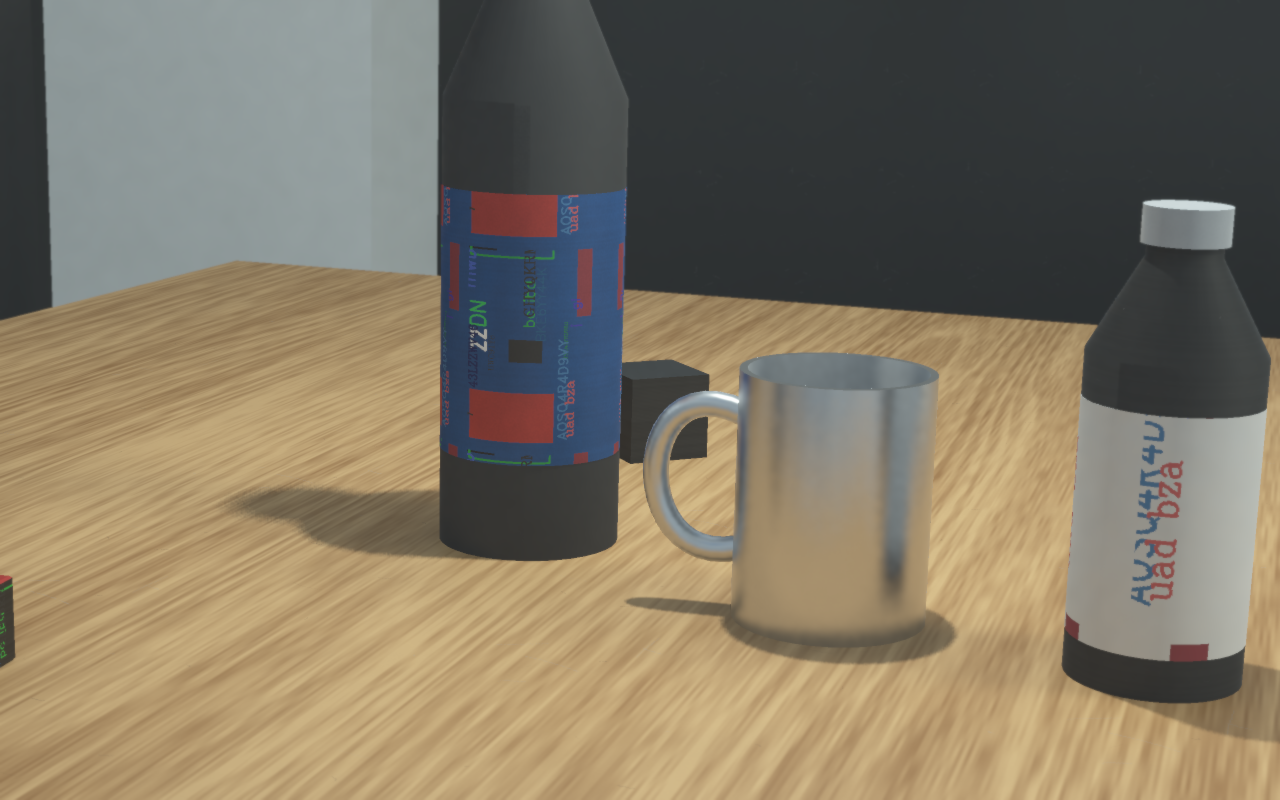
Work out how long the bottle at (1168, 471) is. Answer in cm. A rough figure will do. Answer: 17cm.
Before I do anything, I need to know how wide the mug at (817, 495) is. Answer in cm. A rough figure will do. Answer: 11cm.
How wide must the gripper open to fit around the bottle at (1168, 471), in cm? A rough figure will do. Answer: 6cm.
Compute the norm of the vector from the bottle at (1168, 471) to the mug at (817, 495). Answer in cm. A rough figure will do. Answer: 12cm.
How far into the scene is the bottle at (1168, 471), counting from the camera, in cm? A rough figure will do. Answer: 69cm.
